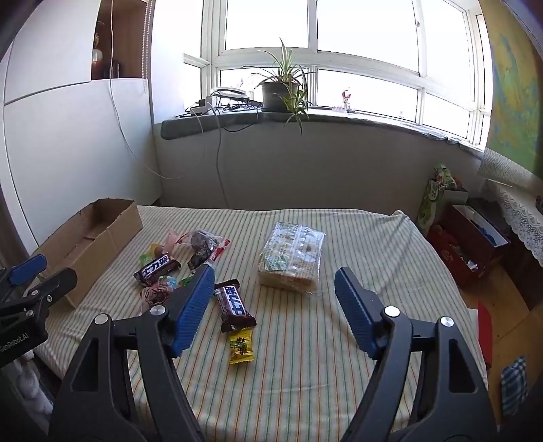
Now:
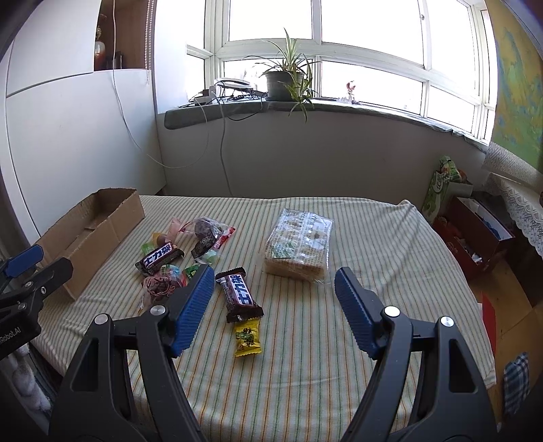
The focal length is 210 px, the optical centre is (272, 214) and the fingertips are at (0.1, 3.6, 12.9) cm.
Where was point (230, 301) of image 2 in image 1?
[224, 312]
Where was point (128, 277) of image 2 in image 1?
[127, 287]
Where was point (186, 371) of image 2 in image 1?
[182, 378]
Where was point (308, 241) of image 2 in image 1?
[299, 254]
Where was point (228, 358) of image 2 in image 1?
[222, 366]
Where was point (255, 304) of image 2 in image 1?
[248, 314]
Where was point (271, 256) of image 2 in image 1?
[264, 269]
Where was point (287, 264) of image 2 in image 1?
[279, 276]
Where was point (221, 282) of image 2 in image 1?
[216, 294]
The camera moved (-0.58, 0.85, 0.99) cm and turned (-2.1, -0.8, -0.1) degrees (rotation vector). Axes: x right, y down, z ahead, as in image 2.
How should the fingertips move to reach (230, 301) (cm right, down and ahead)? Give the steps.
Same point in image 1: (224, 312)
Lens distortion: too large to triangulate
Estimated depth ≈ 21.4 cm
Right of the camera ≈ -4.6 cm
Down from the camera ≈ 9.5 cm
From the fingertips = (right, down, depth) - fingertips = (-4.6, 9.5, 21.4) - (0.1, 3.6, 12.9) = (-4.7, 5.9, 8.5) cm
Would closing now pinch that exact spot? no
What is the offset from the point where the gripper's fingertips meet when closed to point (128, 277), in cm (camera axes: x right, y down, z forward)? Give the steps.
Same point in image 1: (127, 287)
Lens distortion: too large to triangulate
Estimated depth ≈ 24.9 cm
Right of the camera ≈ -21.4 cm
Down from the camera ≈ 9.4 cm
From the fingertips = (right, down, depth) - fingertips = (-21.4, 9.4, 24.9) - (0.1, 3.6, 12.9) = (-21.5, 5.8, 12.0) cm
Would closing now pinch that exact spot? no
